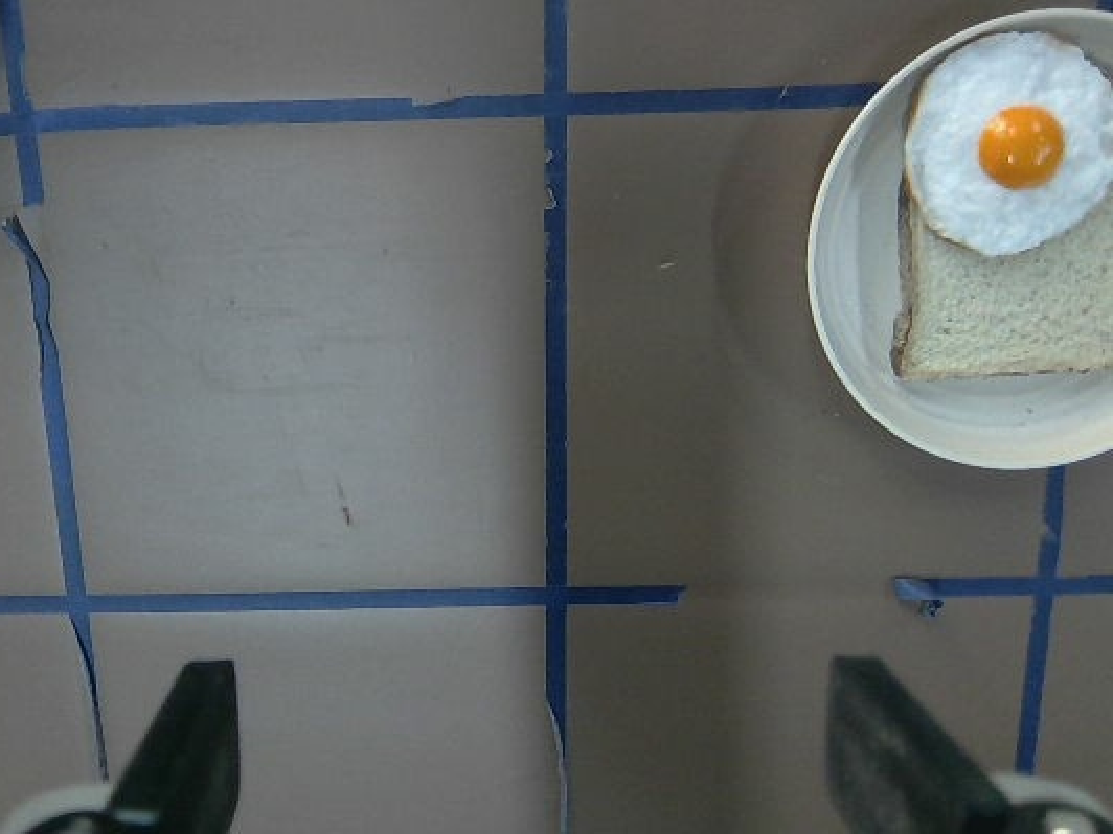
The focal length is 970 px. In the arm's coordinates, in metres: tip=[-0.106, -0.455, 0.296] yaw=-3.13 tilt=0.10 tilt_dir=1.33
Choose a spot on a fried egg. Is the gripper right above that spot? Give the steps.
Fried egg: pixel (1009, 145)
Where the gripper would land: (491, 327)
Offset right in the image ≈ 0.215 m
Offset up in the image ≈ 0.085 m
Image right, in the arm's axes = (cos(yaw), sin(yaw)) = (cos(-3.13), sin(-3.13)) = (-1.000, -0.012)
Image up, in the arm's axes = (-sin(yaw), cos(yaw)) = (0.012, -1.000)
Move = offset right × image right + offset up × image up = 0.215 × (-1.000, -0.012) + 0.085 × (0.012, -1.000) = (-0.214, -0.088) m
Goal = tip + move = (-0.106, -0.455) + (-0.214, -0.088) = (-0.320, -0.543) m
Length of the move = √((-0.214)² + (-0.088)²) = 0.231 m
Lined up (within 0.02 m)? 0.231 ≥ 0.02, so no
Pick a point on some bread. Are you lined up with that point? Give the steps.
Bread: pixel (1026, 312)
Where the gripper would land: (491, 327)
Offset right in the image ≈ 0.239 m
Offset up in the image ≈ 0.010 m
Image right, in the arm's axes = (cos(yaw), sin(yaw)) = (cos(-3.13), sin(-3.13)) = (-1.000, -0.012)
Image up, in the arm's axes = (-sin(yaw), cos(yaw)) = (0.012, -1.000)
Move = offset right × image right + offset up × image up = 0.239 × (-1.000, -0.012) + 0.010 × (0.012, -1.000) = (-0.239, -0.013) m
Goal = tip + move = (-0.106, -0.455) + (-0.239, -0.013) = (-0.345, -0.468) m
Length of the move = √((-0.239)² + (-0.013)²) = 0.239 m
Lined up (within 0.02 m)? 0.239 ≥ 0.02, so no
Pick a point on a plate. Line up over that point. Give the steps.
Plate: pixel (1036, 421)
Where the gripper would land: (491, 327)
Offset right in the image ≈ 0.256 m
Offset up in the image ≈ -0.044 m
Image right, in the arm's axes = (cos(yaw), sin(yaw)) = (cos(-3.13), sin(-3.13)) = (-1.000, -0.012)
Image up, in the arm's axes = (-sin(yaw), cos(yaw)) = (0.012, -1.000)
Move = offset right × image right + offset up × image up = 0.256 × (-1.000, -0.012) + (-0.044) × (0.012, -1.000) = (-0.257, 0.041) m
Goal = tip + move = (-0.106, -0.455) + (-0.257, 0.041) = (-0.363, -0.414) m
Length of the move = √((-0.257)² + 0.041²) = 0.260 m
Lined up to begin with (within 0.02 m)? 0.260 ≥ 0.02, so no
